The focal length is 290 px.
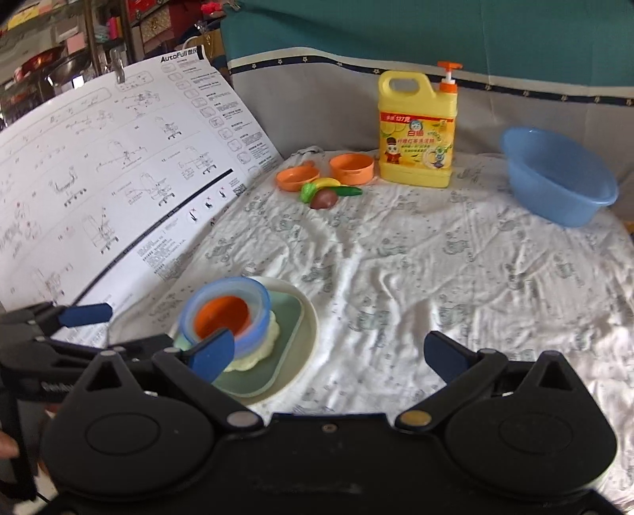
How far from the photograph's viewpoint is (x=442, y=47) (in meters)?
0.485

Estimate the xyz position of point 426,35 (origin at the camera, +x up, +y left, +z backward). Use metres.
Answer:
(0.498, -0.218, -0.481)

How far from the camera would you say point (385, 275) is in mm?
388

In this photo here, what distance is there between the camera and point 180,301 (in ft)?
1.316

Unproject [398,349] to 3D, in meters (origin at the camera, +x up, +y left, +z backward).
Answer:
(-0.095, -0.076, -0.304)

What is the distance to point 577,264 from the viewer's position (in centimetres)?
35.0

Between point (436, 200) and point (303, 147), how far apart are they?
44.4 cm

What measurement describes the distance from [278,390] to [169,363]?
8.03 inches

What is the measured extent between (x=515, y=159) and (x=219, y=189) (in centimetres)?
60.6

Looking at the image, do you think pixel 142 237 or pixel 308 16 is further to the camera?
pixel 308 16

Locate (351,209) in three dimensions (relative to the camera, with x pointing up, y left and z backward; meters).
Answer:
(0.091, -0.041, -0.514)

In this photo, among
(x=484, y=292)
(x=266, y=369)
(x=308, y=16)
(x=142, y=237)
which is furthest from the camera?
(x=308, y=16)

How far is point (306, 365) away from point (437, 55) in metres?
0.666

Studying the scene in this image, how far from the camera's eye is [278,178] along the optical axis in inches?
23.85

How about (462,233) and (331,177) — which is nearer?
(462,233)

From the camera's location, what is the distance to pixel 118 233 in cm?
43.4

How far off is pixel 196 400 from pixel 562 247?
540mm

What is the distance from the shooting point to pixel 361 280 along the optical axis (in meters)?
0.385

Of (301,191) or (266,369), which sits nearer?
(266,369)

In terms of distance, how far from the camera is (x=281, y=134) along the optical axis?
793 mm

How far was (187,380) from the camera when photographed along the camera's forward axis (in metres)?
0.069

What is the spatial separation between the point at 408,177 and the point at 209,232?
16.35 inches

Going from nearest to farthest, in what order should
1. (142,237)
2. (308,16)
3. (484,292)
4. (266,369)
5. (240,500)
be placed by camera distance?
(240,500) → (266,369) → (484,292) → (142,237) → (308,16)
